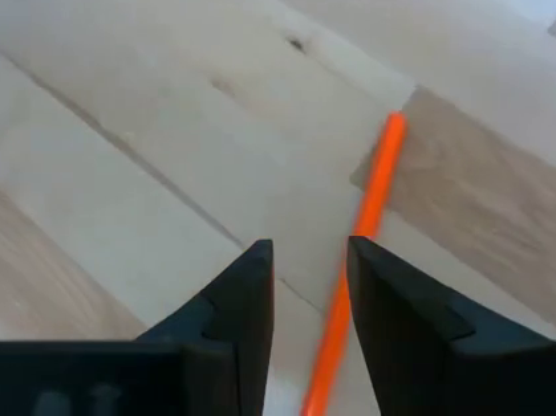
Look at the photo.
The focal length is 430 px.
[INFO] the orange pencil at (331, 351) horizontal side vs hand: Right.
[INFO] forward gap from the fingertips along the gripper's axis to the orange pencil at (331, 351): 2.3 centimeters.
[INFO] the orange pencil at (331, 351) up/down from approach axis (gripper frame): Down: 5.0 centimeters.
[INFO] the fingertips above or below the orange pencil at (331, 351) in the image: Above.
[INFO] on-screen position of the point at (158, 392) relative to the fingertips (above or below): Below.
